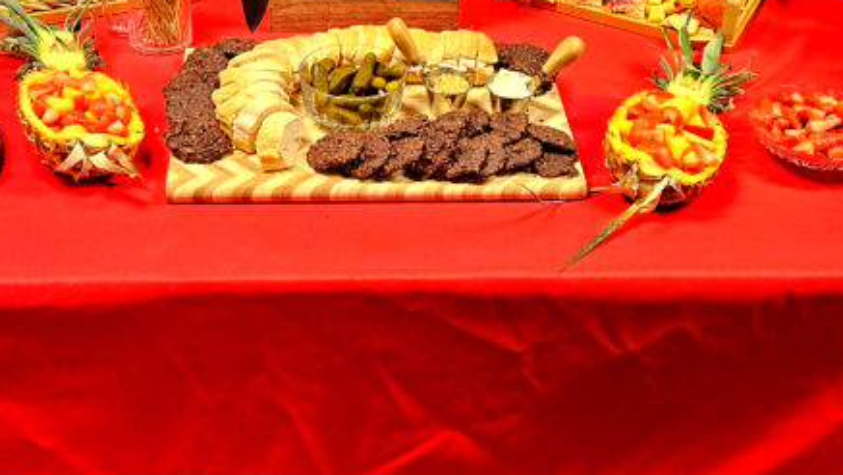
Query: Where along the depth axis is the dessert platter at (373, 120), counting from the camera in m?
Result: 1.68 m
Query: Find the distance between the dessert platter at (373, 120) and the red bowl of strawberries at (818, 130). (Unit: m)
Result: 0.51 m
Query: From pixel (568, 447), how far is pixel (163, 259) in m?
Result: 0.50 m
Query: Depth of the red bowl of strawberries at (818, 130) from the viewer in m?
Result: 1.66 m
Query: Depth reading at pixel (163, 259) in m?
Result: 1.50 m
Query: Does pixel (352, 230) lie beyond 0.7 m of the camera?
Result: Yes
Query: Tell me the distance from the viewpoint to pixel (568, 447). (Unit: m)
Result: 1.63 m
